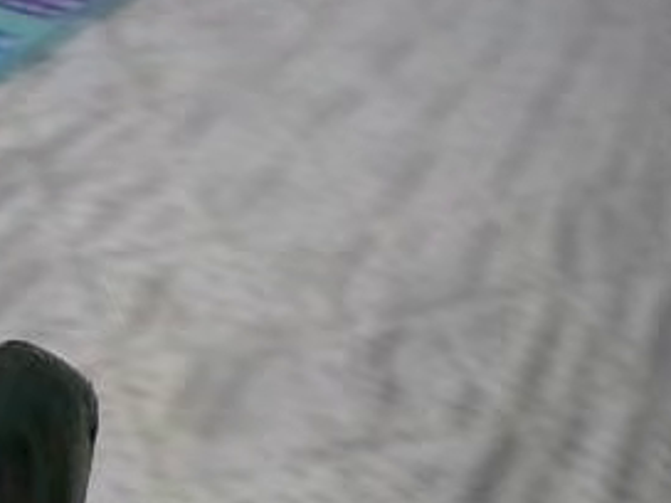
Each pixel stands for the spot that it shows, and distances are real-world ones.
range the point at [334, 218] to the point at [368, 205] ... 2.8 cm
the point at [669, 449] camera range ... 52.4 cm
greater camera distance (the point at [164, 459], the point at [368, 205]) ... the point at [368, 205]
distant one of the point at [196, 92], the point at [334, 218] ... the point at [196, 92]
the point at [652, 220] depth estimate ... 70.0 cm
